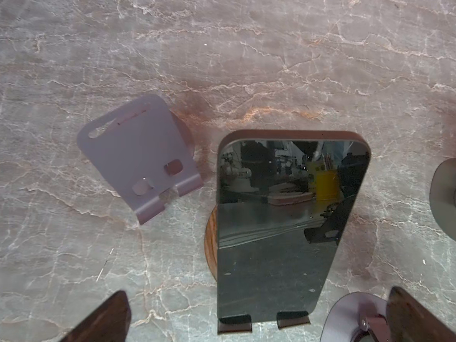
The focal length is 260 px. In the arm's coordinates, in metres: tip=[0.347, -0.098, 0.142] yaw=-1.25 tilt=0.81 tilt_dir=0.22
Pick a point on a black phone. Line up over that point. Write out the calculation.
Black phone: pixel (291, 226)
Where the gripper would land: (244, 284)
Offset right in the picture ≈ 0.022 m
Offset up in the picture ≈ 0.029 m
Picture right, in the arm's axes = (cos(yaw), sin(yaw)) = (cos(-1.25), sin(-1.25)) = (0.315, -0.949)
Picture up, in the arm's axes = (-sin(yaw), cos(yaw)) = (0.949, 0.315)
Move = offset right × picture right + offset up × picture up = 0.022 × (0.315, -0.949) + 0.029 × (0.949, 0.315) = (0.034, -0.012) m
Goal = tip + move = (0.347, -0.098) + (0.034, -0.012) = (0.381, -0.110) m
Distance to move = √(0.034² + (-0.012)²) = 0.036 m
Lined up before the move (within 0.02 m)? 0.036 ≥ 0.02, so no
